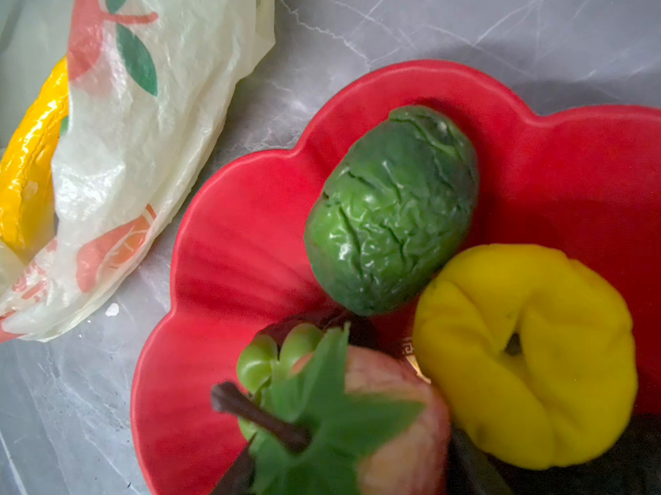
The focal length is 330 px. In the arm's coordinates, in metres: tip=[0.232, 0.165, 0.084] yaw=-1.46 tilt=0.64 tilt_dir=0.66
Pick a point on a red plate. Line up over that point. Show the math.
Red plate: at (633, 187)
Spot straight below the gripper: (352, 446)
Gap right in the picture ~ 0.081 m
Gap up in the picture ~ 0.070 m
Picture right, in the arm's axes = (cos(yaw), sin(yaw)) = (cos(-1.46), sin(-1.46)) = (0.111, -0.994)
Picture up, in the arm's axes = (-sin(yaw), cos(yaw)) = (0.994, 0.111)
Move = gap right * picture right + gap up * picture up = 0.081 * (0.111, -0.994) + 0.070 * (0.994, 0.111) = (0.079, -0.073) m
Target = tip + move = (0.232, 0.165) + (0.079, -0.073) = (0.311, 0.092) m
Distance to move = sqrt(0.079**2 + (-0.073)**2) = 0.108 m
Lined up already (within 0.02 m)? 0.108 >= 0.02, so no
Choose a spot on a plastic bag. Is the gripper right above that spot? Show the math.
Plastic bag: at (170, 36)
Spot straight below the gripper: (352, 446)
Gap right in the picture ~ -0.068 m
Gap up in the picture ~ 0.128 m
Picture right, in the arm's axes = (cos(yaw), sin(yaw)) = (cos(-1.46), sin(-1.46)) = (0.111, -0.994)
Picture up, in the arm's axes = (-sin(yaw), cos(yaw)) = (0.994, 0.111)
Move = gap right * picture right + gap up * picture up = -0.068 * (0.111, -0.994) + 0.128 * (0.994, 0.111) = (0.120, 0.082) m
Target = tip + move = (0.232, 0.165) + (0.120, 0.082) = (0.352, 0.247) m
Distance to move = sqrt(0.120**2 + 0.082**2) = 0.145 m
Lined up (within 0.02 m)? 0.145 >= 0.02, so no
